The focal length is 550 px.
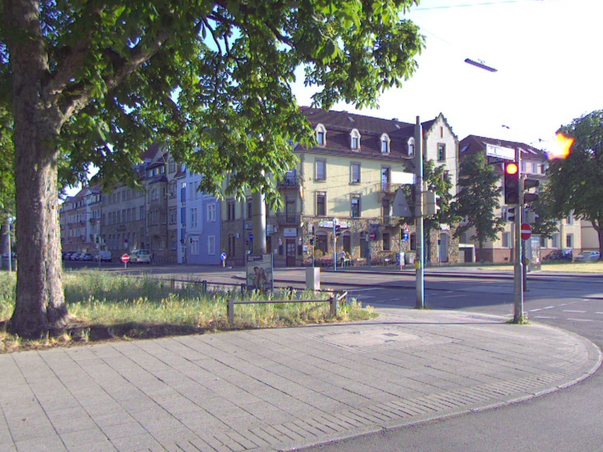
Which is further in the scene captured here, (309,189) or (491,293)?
(309,189)

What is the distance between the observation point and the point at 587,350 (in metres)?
7.71

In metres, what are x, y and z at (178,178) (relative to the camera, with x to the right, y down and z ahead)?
(-16.93, -6.23, 75.66)

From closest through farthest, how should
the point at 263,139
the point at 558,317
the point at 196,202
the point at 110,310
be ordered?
the point at 110,310
the point at 263,139
the point at 558,317
the point at 196,202

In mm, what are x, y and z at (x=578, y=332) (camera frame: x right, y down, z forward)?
(4790, 1770, 9604)

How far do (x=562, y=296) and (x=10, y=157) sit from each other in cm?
1431

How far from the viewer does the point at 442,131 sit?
67379 mm

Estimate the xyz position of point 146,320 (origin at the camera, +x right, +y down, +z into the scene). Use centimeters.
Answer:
(-233, 137, 820)

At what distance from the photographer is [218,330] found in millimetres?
8215

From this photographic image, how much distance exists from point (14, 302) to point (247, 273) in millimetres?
6812

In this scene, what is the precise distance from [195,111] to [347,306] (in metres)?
5.23

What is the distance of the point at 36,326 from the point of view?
292 inches

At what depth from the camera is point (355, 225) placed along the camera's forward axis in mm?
59616

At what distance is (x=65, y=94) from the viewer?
26.2 feet

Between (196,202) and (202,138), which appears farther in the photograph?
(196,202)

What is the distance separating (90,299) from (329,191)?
46746 mm

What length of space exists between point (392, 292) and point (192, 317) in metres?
10.5

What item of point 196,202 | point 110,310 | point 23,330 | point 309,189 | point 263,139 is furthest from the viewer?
point 196,202

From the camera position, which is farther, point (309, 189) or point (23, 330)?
point (309, 189)

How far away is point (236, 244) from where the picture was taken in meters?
62.3

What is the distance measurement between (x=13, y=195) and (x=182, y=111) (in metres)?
6.38

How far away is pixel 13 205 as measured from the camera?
24.7 ft

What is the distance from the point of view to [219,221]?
215 feet
